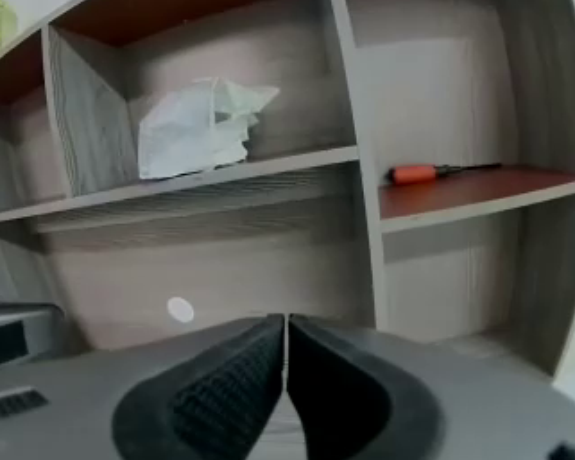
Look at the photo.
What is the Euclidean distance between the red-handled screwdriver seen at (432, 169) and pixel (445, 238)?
approx. 4.3 inches
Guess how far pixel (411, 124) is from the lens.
approx. 12.1 inches
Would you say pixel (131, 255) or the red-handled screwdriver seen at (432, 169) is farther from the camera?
pixel (131, 255)
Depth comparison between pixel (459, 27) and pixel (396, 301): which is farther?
pixel (396, 301)
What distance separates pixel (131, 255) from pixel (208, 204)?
approx. 7.1 inches
